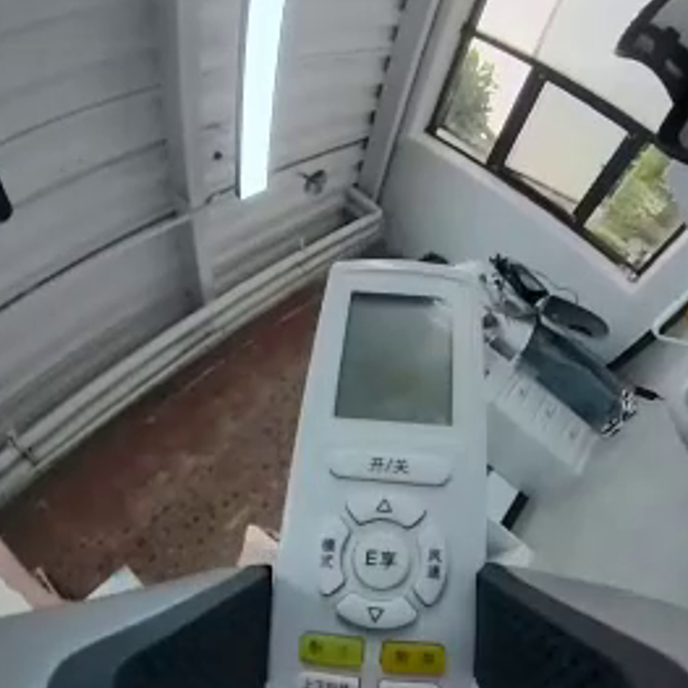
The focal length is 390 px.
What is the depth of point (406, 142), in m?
3.071
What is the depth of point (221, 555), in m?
2.146
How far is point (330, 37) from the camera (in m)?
2.058
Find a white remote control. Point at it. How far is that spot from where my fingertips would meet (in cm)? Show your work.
Where the fingertips would meet: at (353, 561), depth: about 10.7 cm
White remote control: at (385, 527), depth: about 9.3 cm
Forward = object depth - fingertip depth = 9.3 - 10.7 = -1.4 cm
Right of the fingertips: about 0.9 cm
Down from the fingertips: about -1.6 cm
Straight-line distance = sqrt(forward^2 + right^2 + down^2) = sqrt((-1.4)^2 + 0.9^2 + (-1.6)^2) = 2.3 cm
